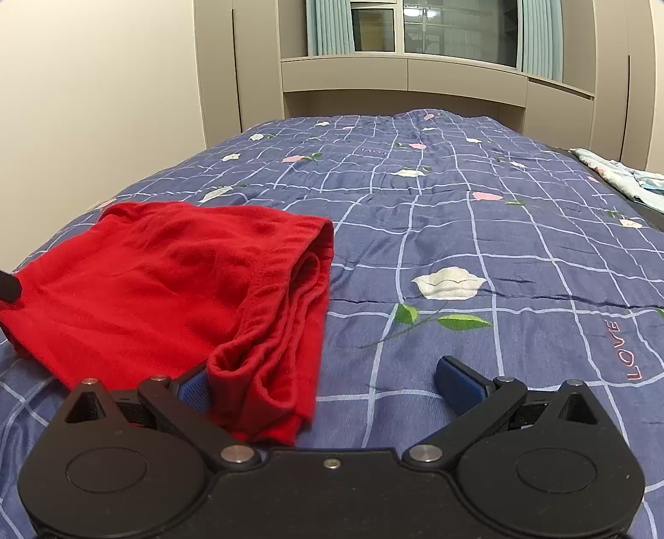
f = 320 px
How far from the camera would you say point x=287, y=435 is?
Depth: 11.2 cm.
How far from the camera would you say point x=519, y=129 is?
Depth: 143.9 cm.
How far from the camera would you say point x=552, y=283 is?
Depth: 20.1 cm.
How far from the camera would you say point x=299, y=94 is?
Depth: 168.9 cm.
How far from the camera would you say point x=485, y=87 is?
Depth: 135.1 cm.
